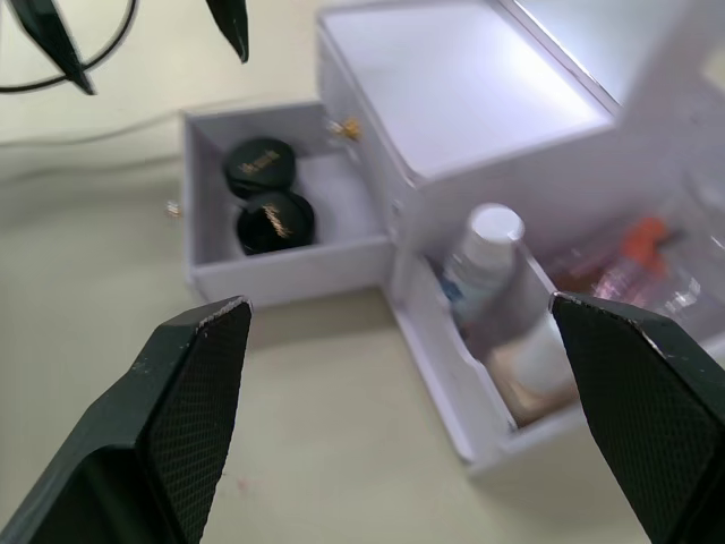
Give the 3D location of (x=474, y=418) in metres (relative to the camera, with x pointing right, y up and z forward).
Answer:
(0.057, -0.077, 0.225)

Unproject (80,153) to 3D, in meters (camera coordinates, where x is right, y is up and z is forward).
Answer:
(-0.231, 0.094, 0.360)

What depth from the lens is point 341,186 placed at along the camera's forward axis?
0.33m

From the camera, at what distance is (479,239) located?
0.20 meters

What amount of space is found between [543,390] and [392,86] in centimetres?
17.3

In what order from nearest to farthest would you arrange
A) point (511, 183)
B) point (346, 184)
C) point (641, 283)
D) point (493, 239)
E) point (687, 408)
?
point (687, 408), point (493, 239), point (511, 183), point (641, 283), point (346, 184)

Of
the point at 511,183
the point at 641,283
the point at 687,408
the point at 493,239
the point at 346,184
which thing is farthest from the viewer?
the point at 346,184

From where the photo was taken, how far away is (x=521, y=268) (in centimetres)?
22.9

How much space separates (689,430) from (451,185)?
16.1 cm

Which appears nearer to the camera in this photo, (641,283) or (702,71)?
(702,71)

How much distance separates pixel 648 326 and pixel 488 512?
0.665 ft

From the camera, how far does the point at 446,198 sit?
21.7 centimetres

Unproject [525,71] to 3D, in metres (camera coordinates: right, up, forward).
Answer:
(0.096, 0.115, 0.259)

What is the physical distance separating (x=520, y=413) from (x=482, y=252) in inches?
2.95

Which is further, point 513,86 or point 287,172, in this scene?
point 287,172

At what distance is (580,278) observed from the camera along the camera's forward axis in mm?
282

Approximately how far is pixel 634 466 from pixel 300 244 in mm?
224

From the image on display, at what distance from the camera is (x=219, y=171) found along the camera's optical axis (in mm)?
330

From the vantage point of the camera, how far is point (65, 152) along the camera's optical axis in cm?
36.0

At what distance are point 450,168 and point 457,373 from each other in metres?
0.10

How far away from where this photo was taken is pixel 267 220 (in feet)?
0.92

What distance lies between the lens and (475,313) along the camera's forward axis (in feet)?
0.76

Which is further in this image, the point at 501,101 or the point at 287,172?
the point at 287,172
